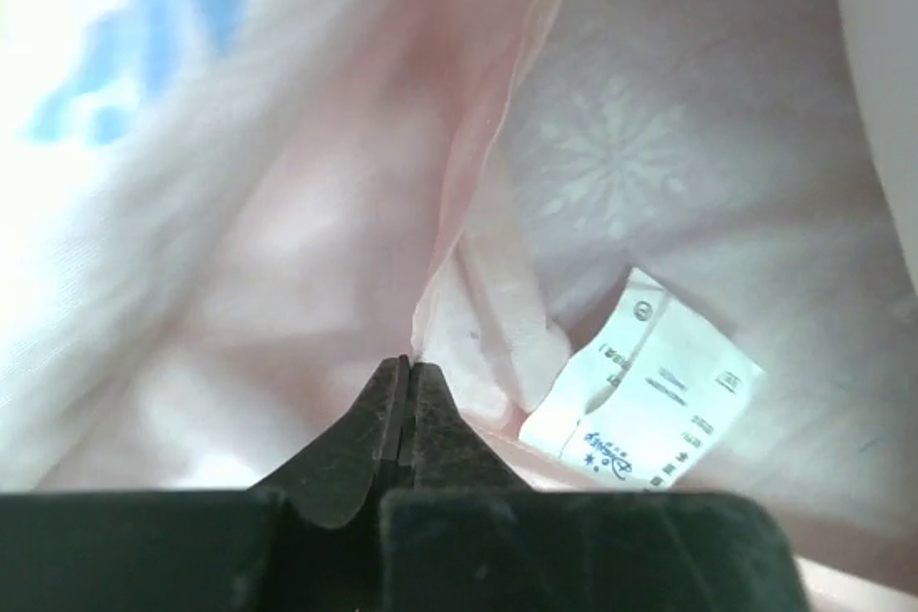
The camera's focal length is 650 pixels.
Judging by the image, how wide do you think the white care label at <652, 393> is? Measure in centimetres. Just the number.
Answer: 4.6
